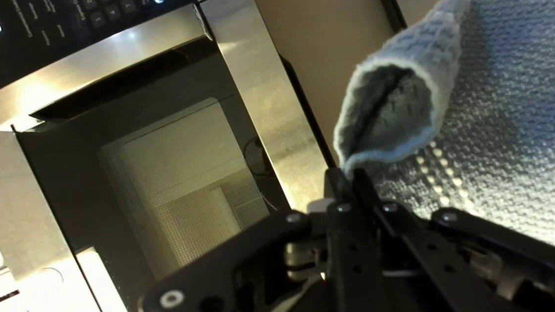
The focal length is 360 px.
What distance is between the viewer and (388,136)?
15.1 cm

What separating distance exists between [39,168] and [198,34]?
236 millimetres

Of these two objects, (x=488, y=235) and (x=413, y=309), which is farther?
(x=488, y=235)

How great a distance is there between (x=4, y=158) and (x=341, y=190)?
42.2 centimetres

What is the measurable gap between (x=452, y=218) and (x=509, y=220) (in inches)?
2.17

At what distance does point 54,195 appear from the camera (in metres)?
0.411

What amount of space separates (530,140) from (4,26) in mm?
505

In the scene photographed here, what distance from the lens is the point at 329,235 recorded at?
4.17 inches

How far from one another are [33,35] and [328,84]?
1.729ft

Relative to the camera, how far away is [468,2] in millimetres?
158

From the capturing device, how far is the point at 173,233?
0.416 meters

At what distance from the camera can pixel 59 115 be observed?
409mm

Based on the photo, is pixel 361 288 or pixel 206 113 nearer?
pixel 361 288

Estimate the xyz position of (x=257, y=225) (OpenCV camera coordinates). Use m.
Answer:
(-0.006, 0.023, 0.117)

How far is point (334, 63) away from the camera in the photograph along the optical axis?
771mm

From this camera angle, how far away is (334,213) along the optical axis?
0.126 metres

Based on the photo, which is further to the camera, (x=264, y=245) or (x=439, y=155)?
(x=439, y=155)

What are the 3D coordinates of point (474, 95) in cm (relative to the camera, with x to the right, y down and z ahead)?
(8.6, -2.6, 15.7)

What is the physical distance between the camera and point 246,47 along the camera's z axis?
0.409 m

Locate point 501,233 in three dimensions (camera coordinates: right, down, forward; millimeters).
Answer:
(69, 24, 111)

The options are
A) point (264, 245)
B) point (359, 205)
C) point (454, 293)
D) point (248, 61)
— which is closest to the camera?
point (454, 293)

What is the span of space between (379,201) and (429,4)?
674 millimetres

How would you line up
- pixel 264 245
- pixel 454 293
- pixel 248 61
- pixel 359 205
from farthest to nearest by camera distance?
pixel 248 61, pixel 359 205, pixel 264 245, pixel 454 293
